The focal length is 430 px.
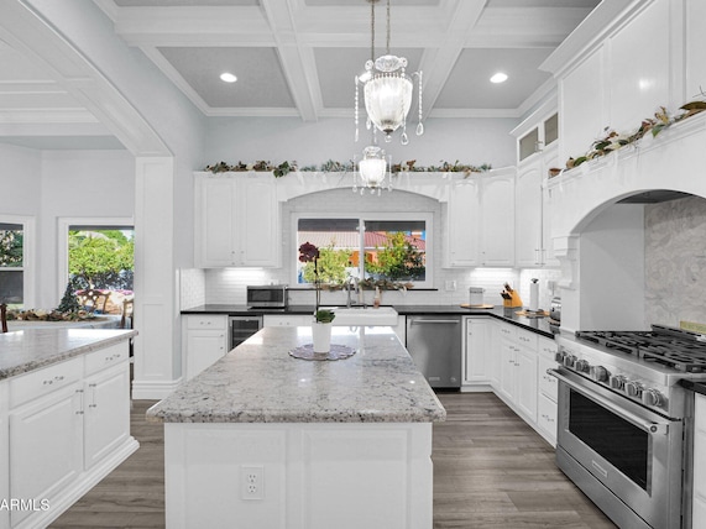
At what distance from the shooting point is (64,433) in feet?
8.15

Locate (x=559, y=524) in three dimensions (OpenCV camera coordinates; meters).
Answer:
(1.14, 1.43, 2.38)

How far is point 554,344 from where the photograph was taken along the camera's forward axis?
10.7 ft

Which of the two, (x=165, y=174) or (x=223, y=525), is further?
(x=165, y=174)

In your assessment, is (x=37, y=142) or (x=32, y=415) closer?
(x=32, y=415)

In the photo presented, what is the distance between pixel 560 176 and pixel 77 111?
5.88 metres

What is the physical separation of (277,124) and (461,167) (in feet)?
7.66

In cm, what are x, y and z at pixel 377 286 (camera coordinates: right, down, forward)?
(31, 27, 544)

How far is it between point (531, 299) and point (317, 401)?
3715 millimetres

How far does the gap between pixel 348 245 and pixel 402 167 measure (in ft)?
3.95

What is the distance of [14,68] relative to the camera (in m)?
4.51

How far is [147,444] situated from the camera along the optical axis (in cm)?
343

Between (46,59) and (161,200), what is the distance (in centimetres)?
174

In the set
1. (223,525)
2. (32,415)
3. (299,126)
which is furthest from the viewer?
(299,126)

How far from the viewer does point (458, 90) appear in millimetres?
4718

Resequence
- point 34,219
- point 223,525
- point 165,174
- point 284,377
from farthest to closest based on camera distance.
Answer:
point 34,219 > point 165,174 > point 284,377 > point 223,525

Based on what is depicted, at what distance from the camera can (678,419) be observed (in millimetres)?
1926

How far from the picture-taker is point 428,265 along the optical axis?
5.60m

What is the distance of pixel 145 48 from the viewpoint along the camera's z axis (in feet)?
12.4

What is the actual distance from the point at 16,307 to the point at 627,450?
7.83 m

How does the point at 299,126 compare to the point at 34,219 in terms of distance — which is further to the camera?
the point at 34,219

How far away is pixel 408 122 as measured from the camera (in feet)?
17.7

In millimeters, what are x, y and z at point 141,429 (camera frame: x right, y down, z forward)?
(-1818, 1420, 3750)
